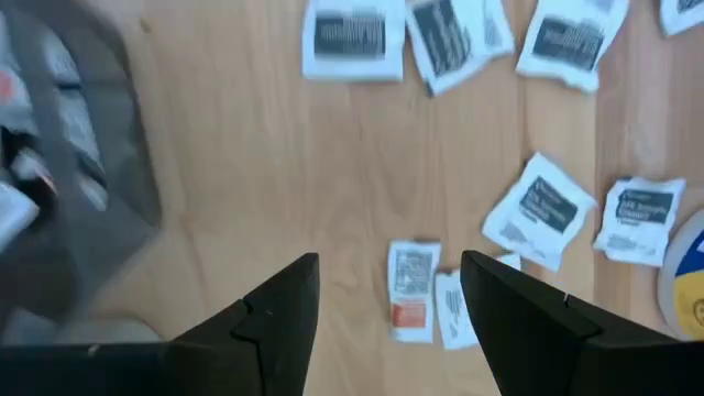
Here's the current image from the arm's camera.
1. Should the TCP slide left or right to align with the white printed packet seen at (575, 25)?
It's right for the white printed packet seen at (575, 25).
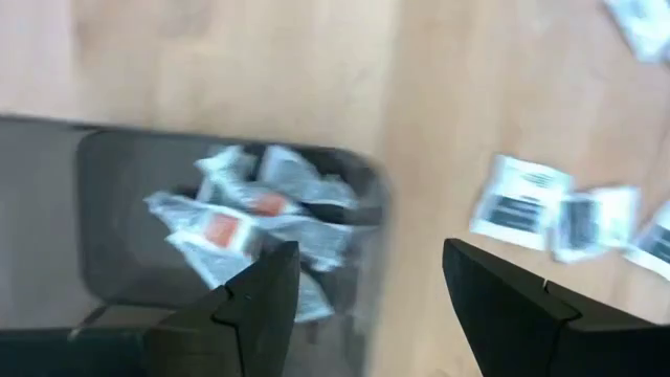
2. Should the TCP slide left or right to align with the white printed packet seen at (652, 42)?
It's right for the white printed packet seen at (652, 42).
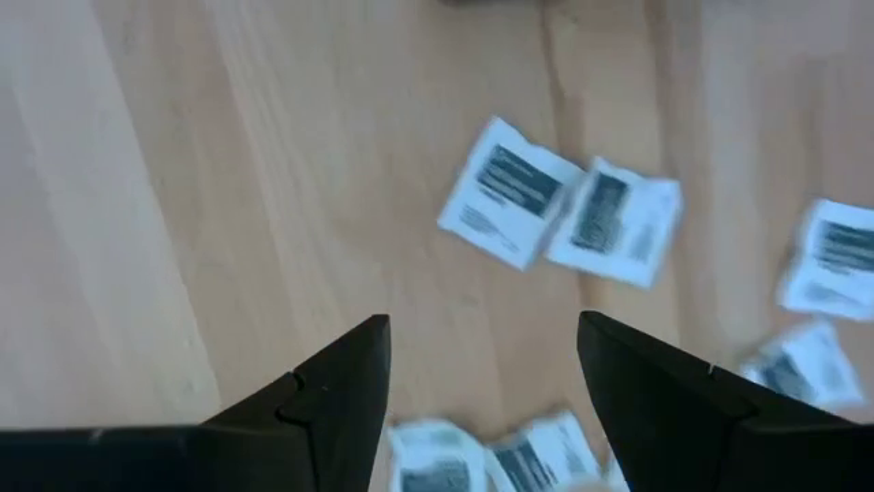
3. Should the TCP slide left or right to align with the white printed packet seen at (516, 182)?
It's right for the white printed packet seen at (516, 182).
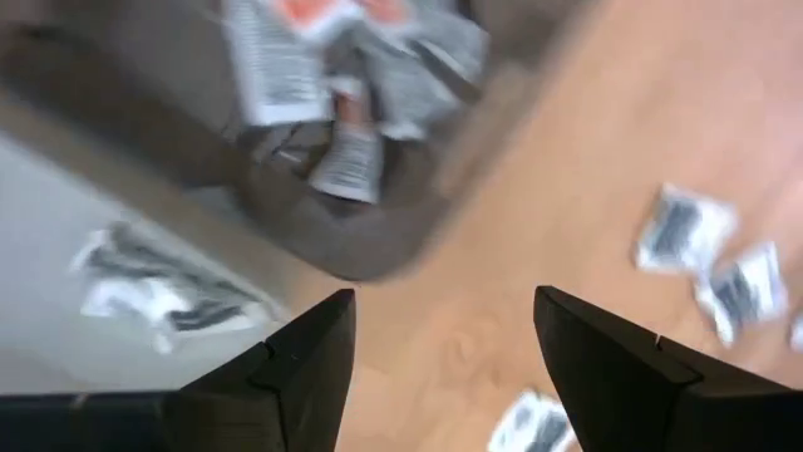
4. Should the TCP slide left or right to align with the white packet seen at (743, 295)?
It's right for the white packet seen at (743, 295).
